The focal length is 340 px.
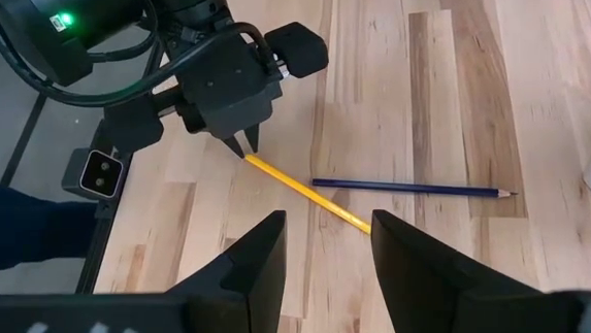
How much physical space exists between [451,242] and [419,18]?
24.8 cm

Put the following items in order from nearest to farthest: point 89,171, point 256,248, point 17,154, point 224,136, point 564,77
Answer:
point 256,248 → point 224,136 → point 564,77 → point 89,171 → point 17,154

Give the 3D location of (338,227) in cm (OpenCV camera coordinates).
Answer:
(3.9, 5.5, 30.4)

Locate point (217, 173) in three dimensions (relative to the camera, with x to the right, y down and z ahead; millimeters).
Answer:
(-84, 8, 360)

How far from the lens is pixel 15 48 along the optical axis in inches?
6.72

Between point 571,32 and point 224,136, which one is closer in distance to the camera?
point 224,136

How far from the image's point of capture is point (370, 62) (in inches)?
14.30

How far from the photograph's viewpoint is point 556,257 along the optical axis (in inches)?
9.92

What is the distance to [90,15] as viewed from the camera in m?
0.16

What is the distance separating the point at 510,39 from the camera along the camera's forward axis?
33.1 centimetres

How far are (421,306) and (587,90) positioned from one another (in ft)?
1.10

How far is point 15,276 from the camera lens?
48.96 inches

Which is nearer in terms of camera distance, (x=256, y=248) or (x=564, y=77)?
(x=256, y=248)

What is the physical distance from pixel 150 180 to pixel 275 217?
321mm

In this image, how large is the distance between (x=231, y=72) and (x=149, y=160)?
0.22 metres

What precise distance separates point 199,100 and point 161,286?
0.676ft

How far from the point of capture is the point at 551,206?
26.5 cm

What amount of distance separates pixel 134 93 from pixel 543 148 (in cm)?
31.8

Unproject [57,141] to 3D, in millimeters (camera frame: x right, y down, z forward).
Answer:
(-1231, -128, 1735)

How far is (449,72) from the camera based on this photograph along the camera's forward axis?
0.33 m

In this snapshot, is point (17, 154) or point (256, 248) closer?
point (256, 248)

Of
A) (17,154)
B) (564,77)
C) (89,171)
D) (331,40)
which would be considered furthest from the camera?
(17,154)

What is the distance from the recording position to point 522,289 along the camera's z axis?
0.196ft
